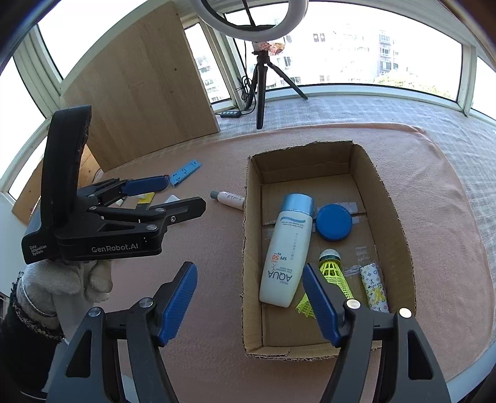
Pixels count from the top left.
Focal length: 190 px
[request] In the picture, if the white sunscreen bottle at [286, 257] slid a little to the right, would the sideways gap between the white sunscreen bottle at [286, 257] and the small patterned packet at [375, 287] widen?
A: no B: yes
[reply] A: no
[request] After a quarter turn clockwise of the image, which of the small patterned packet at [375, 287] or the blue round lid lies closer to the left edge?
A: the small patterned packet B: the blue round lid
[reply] A: the small patterned packet
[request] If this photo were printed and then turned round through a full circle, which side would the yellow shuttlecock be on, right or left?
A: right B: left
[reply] A: right
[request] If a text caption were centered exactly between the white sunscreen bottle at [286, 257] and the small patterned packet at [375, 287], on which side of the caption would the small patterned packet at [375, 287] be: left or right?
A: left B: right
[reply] B: right
